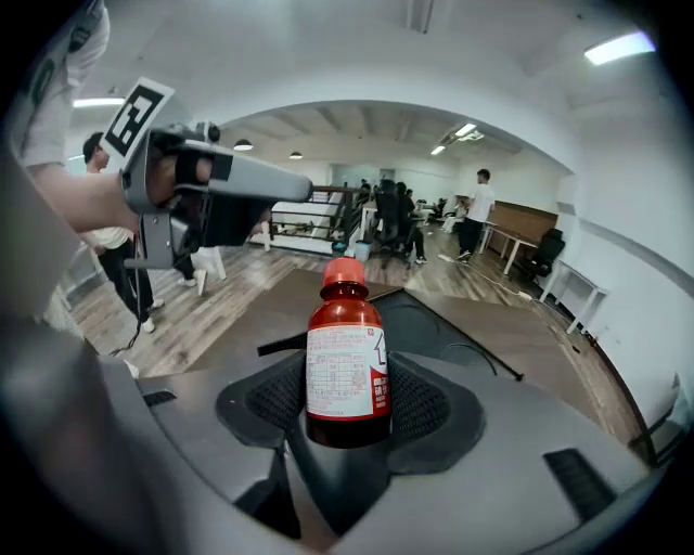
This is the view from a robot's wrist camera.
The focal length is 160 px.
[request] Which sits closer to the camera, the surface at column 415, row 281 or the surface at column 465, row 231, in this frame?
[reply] The surface at column 415, row 281 is closest.
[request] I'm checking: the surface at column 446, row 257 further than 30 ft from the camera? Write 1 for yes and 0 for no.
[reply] 0
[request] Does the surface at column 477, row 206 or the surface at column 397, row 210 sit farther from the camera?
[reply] The surface at column 477, row 206 sits farther back.
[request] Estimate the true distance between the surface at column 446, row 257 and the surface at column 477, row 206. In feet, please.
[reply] Looks like 3.9 ft.
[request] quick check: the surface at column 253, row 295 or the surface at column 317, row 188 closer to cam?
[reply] The surface at column 253, row 295.
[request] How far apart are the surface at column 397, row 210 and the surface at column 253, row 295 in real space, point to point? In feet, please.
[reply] About 6.9 ft apart.
